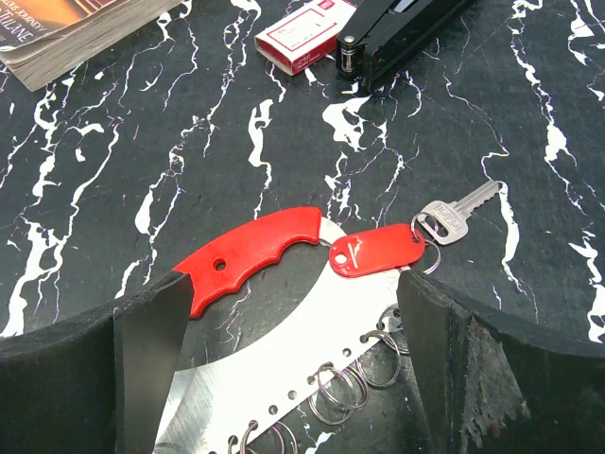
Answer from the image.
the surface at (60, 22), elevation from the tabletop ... 23 mm
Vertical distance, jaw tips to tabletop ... 38 mm
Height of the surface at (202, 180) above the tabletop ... 0 mm
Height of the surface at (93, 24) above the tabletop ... 19 mm
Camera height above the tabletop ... 179 mm
